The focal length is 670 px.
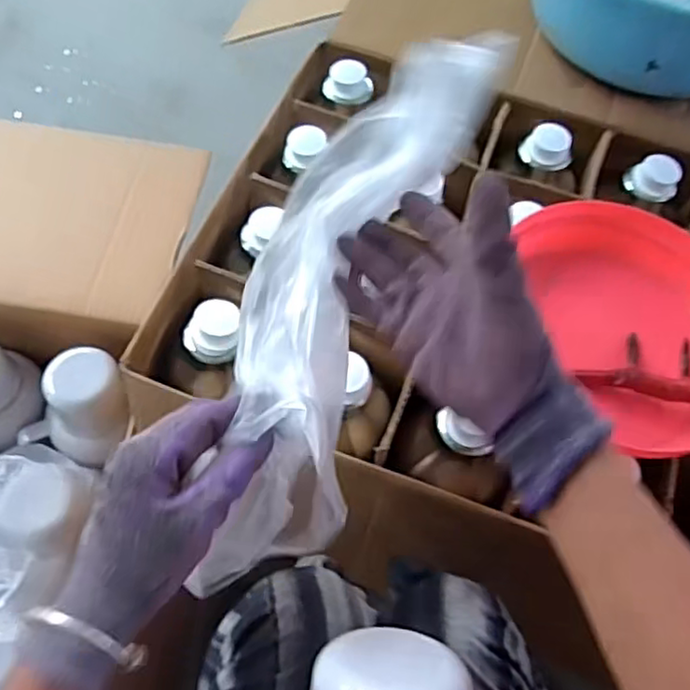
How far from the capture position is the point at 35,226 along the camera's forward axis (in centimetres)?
79.7

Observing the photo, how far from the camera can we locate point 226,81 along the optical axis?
1.305 metres

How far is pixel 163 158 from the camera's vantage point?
82.9 centimetres

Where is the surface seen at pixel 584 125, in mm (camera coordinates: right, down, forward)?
(266, -244, 741)

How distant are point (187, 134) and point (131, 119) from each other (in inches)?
4.73

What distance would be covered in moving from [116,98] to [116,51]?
4.77 inches

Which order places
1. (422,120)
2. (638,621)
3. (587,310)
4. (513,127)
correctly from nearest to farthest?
(638,621) → (422,120) → (587,310) → (513,127)

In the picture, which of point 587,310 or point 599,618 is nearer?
point 599,618

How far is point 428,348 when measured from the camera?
377mm

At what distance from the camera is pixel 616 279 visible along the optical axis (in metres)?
0.584

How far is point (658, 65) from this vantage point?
703 millimetres

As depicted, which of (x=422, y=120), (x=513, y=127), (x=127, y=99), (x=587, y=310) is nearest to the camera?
(x=422, y=120)

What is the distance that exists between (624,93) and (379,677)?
697mm

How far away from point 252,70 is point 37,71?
0.439 metres

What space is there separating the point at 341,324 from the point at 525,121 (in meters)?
0.463

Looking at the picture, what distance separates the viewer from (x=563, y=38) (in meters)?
0.769

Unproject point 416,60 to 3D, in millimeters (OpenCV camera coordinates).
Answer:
(46, -184, 431)

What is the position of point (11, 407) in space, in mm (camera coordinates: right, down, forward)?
(-382, 72, 765)

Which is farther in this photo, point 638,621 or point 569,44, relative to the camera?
point 569,44

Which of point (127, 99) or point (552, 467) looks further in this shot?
point (127, 99)

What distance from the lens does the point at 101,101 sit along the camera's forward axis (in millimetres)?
1313

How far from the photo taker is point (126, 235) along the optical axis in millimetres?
789

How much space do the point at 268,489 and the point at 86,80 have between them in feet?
4.007
